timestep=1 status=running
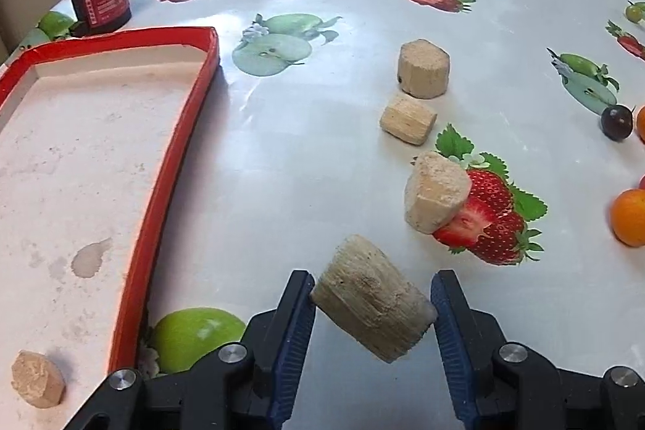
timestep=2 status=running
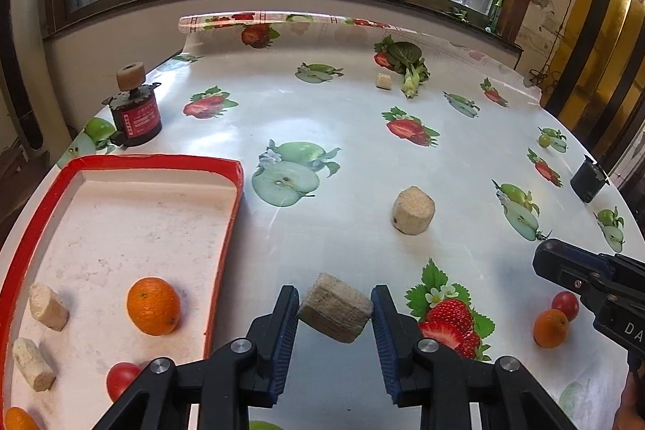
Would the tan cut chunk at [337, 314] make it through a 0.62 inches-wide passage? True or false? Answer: False.
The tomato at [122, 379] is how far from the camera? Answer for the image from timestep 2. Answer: About 3.9 inches.
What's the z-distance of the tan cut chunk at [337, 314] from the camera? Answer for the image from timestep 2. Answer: About 4.2 inches.
